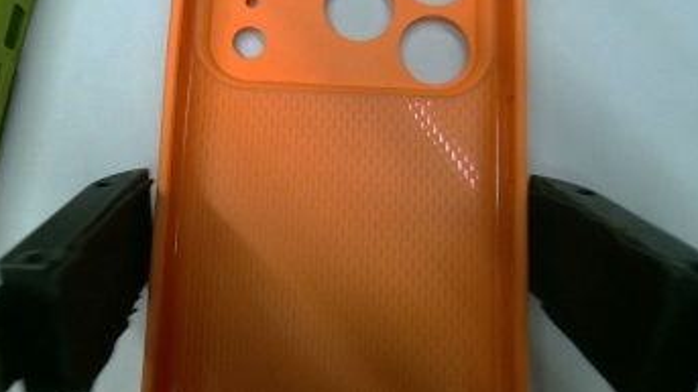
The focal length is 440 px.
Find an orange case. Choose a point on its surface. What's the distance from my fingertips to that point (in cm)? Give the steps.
Where the fingertips would meet: pixel (326, 186), depth ≈ 11.2 cm
Orange case: pixel (336, 271), depth ≈ 8.6 cm
Ahead = object depth - fingertip depth = 8.6 - 11.2 = -2.6 cm
Right of the fingertips ≈ 0.0 cm
Down from the fingertips ≈ 1.5 cm
Total distance = sqrt(ahead^2 + right^2 + down^2) = sqrt((-2.6)^2 + 0.0^2 + 1.5^2) = 3.0 cm
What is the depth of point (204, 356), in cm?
8.4
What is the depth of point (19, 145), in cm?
10.5
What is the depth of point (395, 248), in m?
0.086
